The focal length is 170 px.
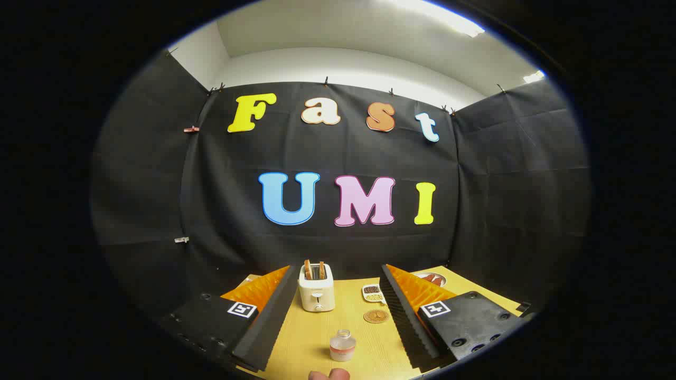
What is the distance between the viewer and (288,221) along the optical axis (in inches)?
33.48

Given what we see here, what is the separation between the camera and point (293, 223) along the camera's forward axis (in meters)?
0.857

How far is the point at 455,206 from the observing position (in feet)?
3.728

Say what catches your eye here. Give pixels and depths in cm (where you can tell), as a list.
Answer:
- worktop [317, 338]
- toaster [316, 288]: 50.6 cm

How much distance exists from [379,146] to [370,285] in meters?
0.884

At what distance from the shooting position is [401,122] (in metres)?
1.048

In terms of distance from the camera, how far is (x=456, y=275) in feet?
2.382

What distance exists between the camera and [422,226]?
3.440ft

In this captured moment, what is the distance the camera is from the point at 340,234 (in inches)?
35.96

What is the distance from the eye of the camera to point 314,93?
91.3cm

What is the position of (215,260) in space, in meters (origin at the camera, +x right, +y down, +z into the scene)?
(-0.743, 0.425, 0.727)

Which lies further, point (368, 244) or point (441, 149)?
point (441, 149)

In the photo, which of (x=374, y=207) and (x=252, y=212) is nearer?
(x=252, y=212)

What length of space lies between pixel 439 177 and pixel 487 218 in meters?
0.523

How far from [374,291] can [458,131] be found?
1.526 m

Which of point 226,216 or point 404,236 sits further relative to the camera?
point 404,236

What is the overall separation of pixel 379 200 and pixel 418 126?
700 mm

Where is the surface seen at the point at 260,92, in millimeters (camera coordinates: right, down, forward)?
(-542, -773, 824)
